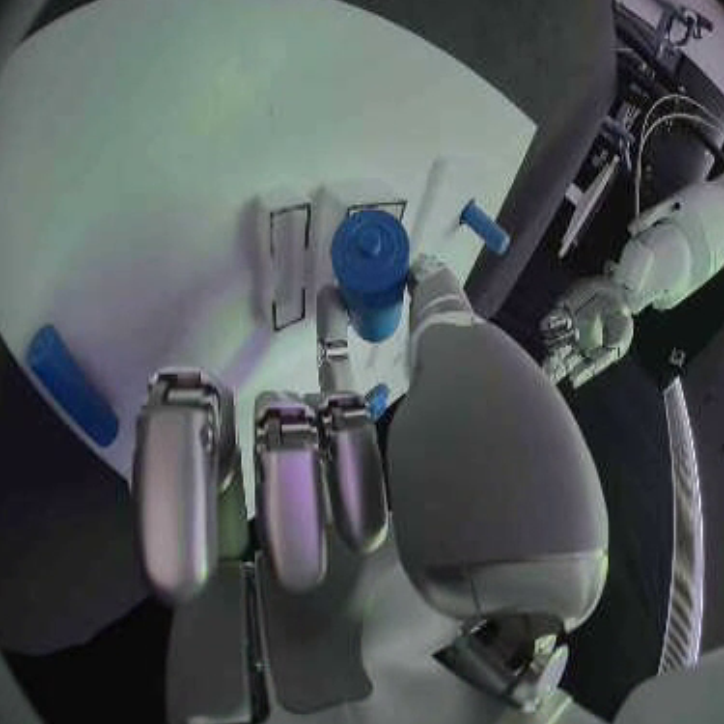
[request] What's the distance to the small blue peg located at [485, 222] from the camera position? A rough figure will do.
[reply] In camera coordinates, the small blue peg located at [485, 222] has a depth of 18 cm.
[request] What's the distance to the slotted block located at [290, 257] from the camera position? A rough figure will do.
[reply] In camera coordinates, the slotted block located at [290, 257] has a depth of 11 cm.
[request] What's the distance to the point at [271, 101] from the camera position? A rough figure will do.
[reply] In camera coordinates, the point at [271, 101] has a depth of 7 cm.
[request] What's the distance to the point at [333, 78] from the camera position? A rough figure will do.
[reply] In camera coordinates, the point at [333, 78] has a depth of 8 cm.
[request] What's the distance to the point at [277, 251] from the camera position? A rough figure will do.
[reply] In camera coordinates, the point at [277, 251] has a depth of 11 cm.
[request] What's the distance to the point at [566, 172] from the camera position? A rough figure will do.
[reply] In camera coordinates, the point at [566, 172] has a depth of 36 cm.
